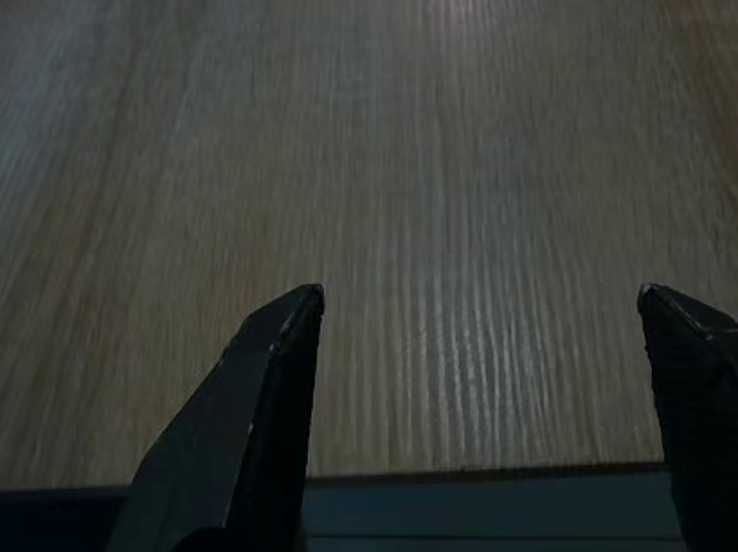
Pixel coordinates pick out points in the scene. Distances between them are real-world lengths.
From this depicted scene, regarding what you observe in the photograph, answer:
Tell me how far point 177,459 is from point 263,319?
27mm

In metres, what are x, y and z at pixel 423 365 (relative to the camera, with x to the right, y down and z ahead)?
(0.014, 0.022, 0.178)

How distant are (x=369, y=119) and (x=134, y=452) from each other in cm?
11.9

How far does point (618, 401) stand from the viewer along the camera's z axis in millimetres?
164

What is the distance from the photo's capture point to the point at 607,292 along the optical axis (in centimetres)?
18.0

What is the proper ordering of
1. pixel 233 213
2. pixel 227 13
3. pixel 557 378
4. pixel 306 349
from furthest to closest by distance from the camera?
pixel 227 13 > pixel 233 213 > pixel 557 378 > pixel 306 349

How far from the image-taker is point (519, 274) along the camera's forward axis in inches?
7.39

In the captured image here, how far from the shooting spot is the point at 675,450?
95 millimetres

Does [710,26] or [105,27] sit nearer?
[710,26]

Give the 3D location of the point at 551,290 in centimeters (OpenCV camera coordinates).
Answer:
(4.7, 0.4, 18.3)

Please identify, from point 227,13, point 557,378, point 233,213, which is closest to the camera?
point 557,378

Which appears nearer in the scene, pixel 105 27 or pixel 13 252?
pixel 13 252

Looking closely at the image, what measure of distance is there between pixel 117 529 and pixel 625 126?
18.3cm

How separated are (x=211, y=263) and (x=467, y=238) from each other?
72 millimetres

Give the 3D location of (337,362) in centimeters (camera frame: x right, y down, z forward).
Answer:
(-0.8, 2.1, 18.2)

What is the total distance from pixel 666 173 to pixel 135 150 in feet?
0.55

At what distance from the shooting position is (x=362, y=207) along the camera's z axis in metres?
0.21

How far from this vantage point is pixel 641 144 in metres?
0.20

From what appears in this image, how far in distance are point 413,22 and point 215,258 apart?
0.11m

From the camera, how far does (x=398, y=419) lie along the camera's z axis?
0.17m

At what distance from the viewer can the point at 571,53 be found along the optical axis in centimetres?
22.8

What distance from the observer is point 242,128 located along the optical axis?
0.24 metres
